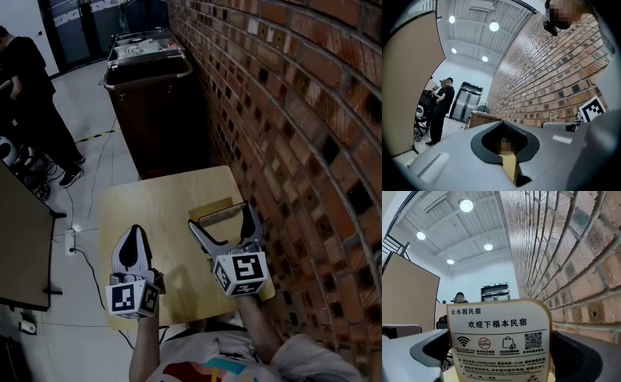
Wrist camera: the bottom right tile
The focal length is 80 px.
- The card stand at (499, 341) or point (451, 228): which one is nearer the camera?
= card stand at (499, 341)
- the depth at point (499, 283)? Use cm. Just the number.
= 510.0
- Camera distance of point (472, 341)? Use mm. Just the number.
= 64
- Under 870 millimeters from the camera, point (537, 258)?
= yes
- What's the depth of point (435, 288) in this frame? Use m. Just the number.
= 1.139
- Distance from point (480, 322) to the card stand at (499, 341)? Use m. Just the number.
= 0.025
